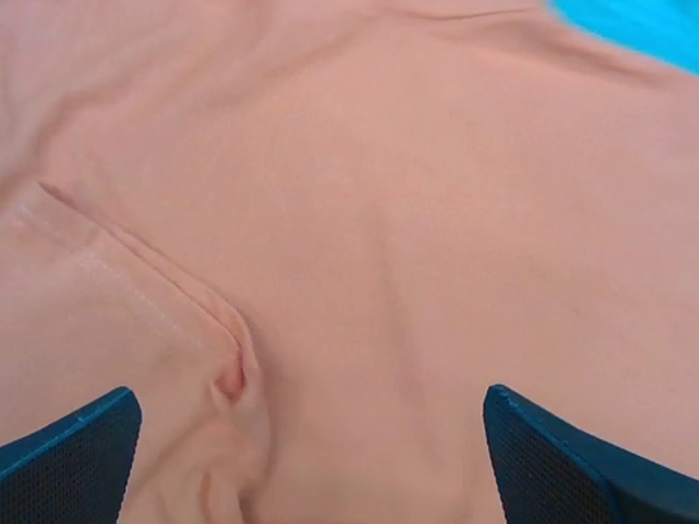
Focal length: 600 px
Is the cloth @ 305,199 still farther away than 30 centimetres along the line the tool tip is pointing?
=> Nope.
Determine whether the gripper is lined up with the cloth @ 305,199 to a tolerance of 3 centimetres.
=> Nope.
